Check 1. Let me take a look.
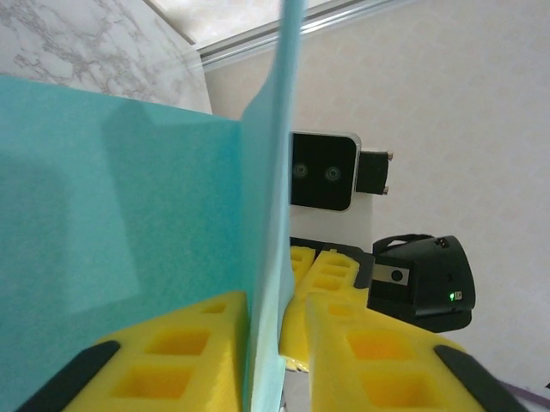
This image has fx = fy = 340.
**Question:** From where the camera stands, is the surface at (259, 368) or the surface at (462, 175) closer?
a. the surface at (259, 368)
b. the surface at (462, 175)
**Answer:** a

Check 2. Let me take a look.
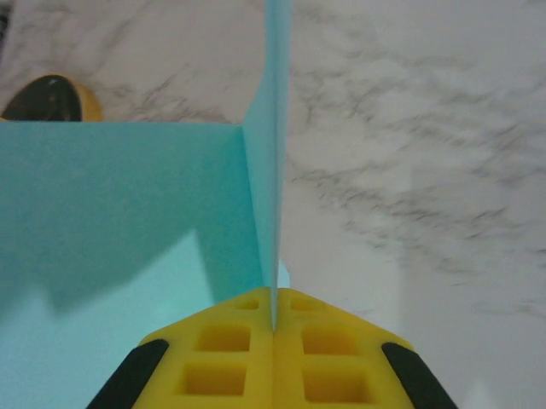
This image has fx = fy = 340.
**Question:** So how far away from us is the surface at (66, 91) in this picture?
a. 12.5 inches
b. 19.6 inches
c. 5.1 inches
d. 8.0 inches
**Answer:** a

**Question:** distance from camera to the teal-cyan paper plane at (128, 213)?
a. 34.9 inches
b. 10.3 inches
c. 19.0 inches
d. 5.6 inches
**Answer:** d

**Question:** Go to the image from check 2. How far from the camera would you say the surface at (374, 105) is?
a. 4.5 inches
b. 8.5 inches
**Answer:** b

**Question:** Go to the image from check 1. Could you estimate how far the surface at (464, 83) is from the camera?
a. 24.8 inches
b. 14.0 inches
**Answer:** a

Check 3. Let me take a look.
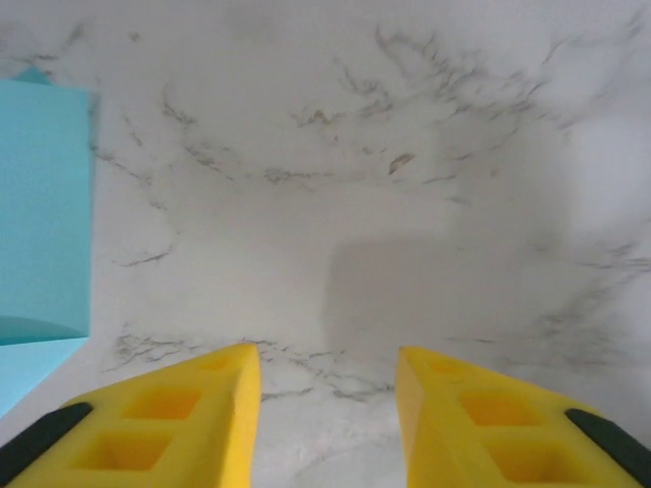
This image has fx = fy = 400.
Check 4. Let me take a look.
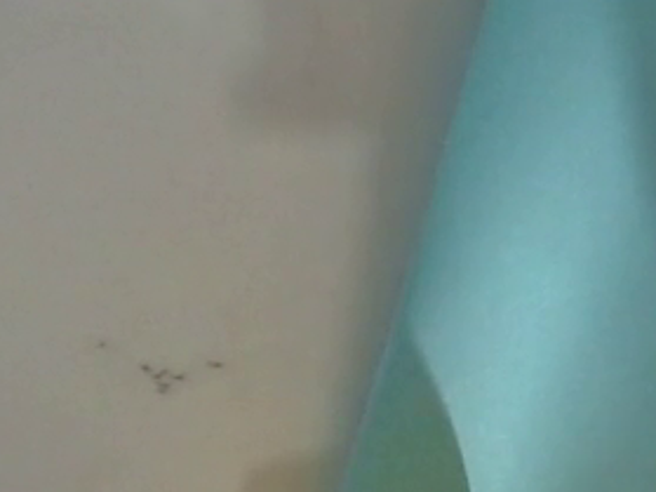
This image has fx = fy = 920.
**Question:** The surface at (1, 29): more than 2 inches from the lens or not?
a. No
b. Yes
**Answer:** b

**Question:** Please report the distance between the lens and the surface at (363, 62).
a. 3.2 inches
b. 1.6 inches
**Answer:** a

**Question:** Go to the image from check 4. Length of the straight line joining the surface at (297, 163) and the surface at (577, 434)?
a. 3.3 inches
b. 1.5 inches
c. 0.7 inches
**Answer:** b

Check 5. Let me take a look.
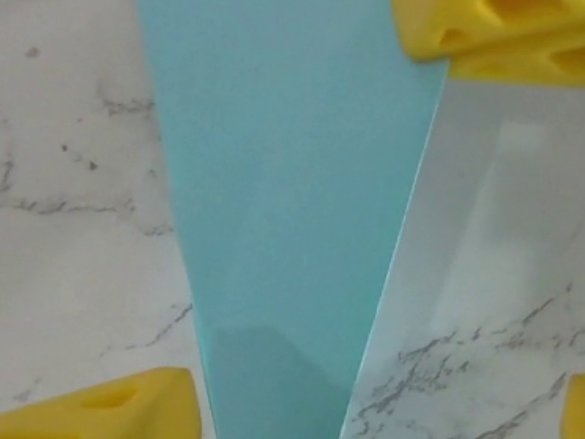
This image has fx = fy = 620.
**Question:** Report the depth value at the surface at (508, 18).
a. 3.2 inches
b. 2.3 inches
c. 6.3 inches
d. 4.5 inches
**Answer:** a

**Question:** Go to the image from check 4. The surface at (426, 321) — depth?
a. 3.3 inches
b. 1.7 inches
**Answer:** a

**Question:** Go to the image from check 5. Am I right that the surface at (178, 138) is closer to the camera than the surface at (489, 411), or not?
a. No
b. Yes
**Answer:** a

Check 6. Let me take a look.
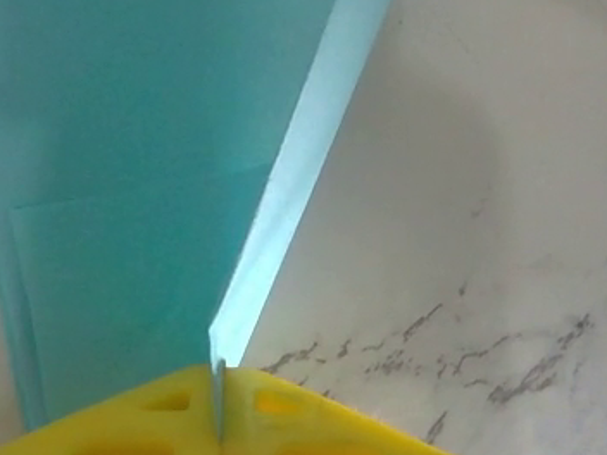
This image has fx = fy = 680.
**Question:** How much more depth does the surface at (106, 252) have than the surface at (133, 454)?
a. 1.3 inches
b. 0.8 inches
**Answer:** b

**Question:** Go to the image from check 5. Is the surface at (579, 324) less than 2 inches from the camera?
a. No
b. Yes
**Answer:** a

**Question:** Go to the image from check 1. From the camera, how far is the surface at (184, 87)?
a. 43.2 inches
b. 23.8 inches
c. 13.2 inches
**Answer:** b

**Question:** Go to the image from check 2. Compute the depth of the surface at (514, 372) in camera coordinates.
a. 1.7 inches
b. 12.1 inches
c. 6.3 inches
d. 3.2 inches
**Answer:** c

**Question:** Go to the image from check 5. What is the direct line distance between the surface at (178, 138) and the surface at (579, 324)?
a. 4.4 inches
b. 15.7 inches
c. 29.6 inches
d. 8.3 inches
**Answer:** a

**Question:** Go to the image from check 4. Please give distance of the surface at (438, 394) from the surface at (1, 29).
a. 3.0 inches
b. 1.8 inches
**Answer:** b

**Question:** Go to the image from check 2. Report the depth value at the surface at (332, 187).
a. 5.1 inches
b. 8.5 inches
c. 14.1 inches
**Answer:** b

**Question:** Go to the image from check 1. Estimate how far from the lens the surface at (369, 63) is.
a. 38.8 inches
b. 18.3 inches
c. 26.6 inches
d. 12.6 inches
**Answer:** c

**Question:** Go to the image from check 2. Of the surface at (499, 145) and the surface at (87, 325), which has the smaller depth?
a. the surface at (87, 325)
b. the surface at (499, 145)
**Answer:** a

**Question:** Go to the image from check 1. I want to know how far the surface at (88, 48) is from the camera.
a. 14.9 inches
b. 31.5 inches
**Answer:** a

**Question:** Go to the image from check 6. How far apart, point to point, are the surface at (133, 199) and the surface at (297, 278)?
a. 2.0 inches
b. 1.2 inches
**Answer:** b

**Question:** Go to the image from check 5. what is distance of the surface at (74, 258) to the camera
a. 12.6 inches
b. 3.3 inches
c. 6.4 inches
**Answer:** c

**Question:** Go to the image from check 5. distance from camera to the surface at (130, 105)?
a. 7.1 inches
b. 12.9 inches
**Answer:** a

